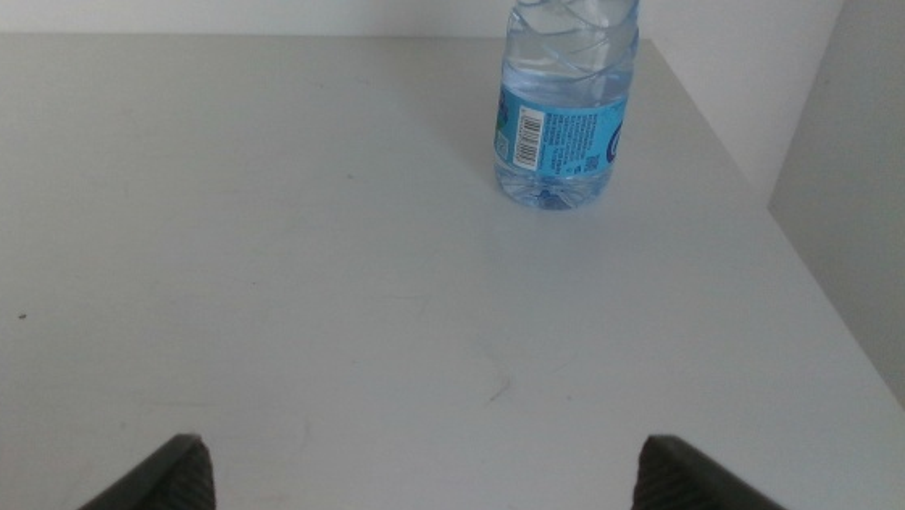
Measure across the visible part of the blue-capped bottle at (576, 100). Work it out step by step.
Actual span ≈ 6.2 cm
Endpoints: (503, 89), (625, 109)
Apparent span = sqrt((625 - 503)^2 + (109 - 89)^2) = 124 px
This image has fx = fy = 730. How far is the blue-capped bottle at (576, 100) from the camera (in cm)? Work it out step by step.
Depth = focal length * actual span / apparent span = 730 * 6.2 / 124 = 36.5 cm
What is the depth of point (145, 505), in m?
0.09
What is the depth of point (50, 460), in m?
0.27
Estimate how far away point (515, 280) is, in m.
0.35
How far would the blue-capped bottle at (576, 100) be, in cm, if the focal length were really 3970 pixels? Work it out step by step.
Depth = focal length * actual span / apparent span = 3970 * 6.2 / 124 = 198.5 cm
